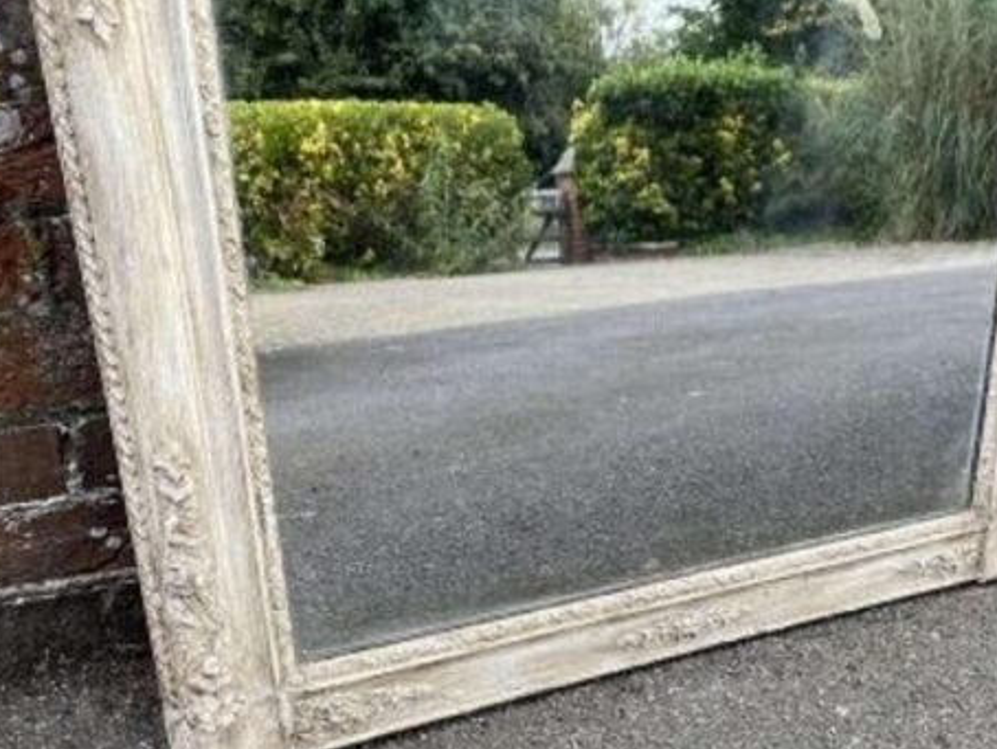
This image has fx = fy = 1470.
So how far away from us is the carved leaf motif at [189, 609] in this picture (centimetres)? 104.7 centimetres
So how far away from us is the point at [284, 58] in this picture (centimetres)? 101.0 centimetres
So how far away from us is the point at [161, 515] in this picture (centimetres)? 102.1 centimetres
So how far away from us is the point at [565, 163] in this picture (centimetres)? 114.3 centimetres
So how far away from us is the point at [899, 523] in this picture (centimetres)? 138.5 centimetres
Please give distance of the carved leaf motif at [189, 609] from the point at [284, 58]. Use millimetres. 390 millimetres
